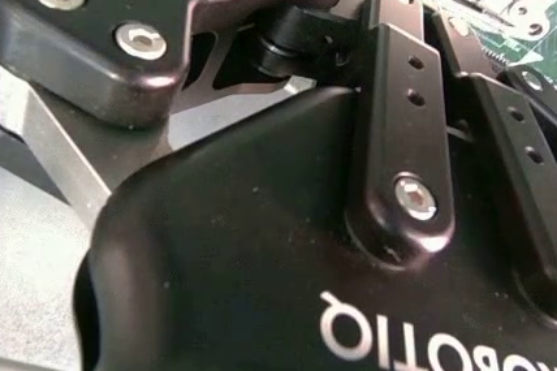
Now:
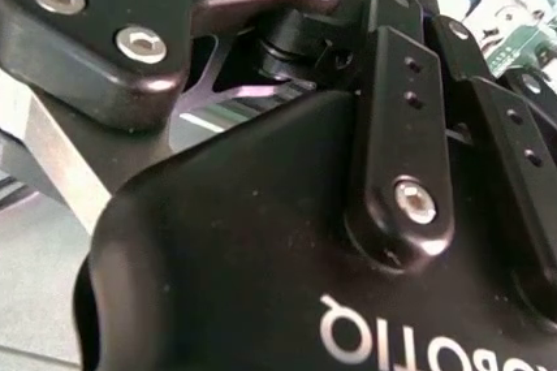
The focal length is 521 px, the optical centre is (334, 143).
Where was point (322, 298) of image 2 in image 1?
on the gripper
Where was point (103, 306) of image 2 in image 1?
on the gripper
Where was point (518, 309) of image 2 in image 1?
on the gripper
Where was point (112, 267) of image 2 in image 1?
on the gripper
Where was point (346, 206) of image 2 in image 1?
on the gripper
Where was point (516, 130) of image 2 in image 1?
on the gripper
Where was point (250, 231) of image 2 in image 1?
on the gripper
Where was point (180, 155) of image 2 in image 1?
on the gripper
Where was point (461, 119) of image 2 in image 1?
on the gripper
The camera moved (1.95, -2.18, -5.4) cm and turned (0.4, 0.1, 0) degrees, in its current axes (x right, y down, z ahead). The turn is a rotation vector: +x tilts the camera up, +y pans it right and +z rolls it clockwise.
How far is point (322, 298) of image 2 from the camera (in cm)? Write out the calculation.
Match in image 1: it moves with the camera, so can't triangulate
Depth: about 5.5 cm
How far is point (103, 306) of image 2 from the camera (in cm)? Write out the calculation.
Match in image 1: it moves with the camera, so can't triangulate
Depth: about 5.2 cm
